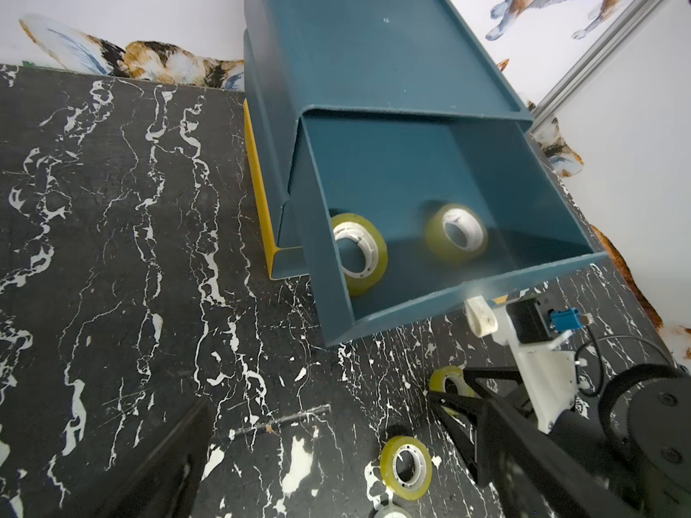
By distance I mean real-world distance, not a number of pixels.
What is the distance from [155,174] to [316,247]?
0.306 m

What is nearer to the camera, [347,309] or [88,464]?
[347,309]

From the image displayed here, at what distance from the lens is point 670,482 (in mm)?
147

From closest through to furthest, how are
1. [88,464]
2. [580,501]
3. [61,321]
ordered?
1. [580,501]
2. [88,464]
3. [61,321]

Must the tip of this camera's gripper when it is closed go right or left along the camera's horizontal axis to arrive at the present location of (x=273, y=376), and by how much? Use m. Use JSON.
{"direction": "left", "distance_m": 0.075}

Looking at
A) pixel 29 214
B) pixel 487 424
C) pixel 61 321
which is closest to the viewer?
pixel 487 424

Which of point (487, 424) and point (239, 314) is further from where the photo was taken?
point (239, 314)

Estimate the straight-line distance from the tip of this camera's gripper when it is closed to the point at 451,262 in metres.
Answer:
0.161

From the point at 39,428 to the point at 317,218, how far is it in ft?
0.926

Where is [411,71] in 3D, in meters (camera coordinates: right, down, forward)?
(0.046, -0.124, 0.202)

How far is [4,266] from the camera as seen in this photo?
27.3 cm

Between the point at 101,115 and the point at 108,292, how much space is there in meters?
0.230

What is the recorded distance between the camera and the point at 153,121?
38.6 cm

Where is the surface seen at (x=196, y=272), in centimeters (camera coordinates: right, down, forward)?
(-16.4, 1.3, 32.0)

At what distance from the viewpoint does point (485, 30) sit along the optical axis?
49.6 centimetres

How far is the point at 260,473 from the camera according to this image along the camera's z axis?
10.35 inches

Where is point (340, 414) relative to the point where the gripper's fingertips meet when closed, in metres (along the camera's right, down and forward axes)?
(-0.007, 0.102, 0.206)

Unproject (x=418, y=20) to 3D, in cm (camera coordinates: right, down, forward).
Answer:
(6.2, -18.9, 24.0)

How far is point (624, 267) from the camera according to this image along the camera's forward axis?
1.908 feet

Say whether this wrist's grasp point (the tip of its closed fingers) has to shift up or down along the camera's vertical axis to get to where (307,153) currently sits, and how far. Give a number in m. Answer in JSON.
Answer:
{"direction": "up", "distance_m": 0.103}

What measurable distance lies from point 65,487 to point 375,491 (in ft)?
0.831

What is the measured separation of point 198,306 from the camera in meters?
0.306

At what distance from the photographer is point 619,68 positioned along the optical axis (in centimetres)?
55.8

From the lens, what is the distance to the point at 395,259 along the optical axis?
0.216 m

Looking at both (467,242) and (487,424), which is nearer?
(487,424)

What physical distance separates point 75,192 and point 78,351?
16.6cm

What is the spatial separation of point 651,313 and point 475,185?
565 millimetres
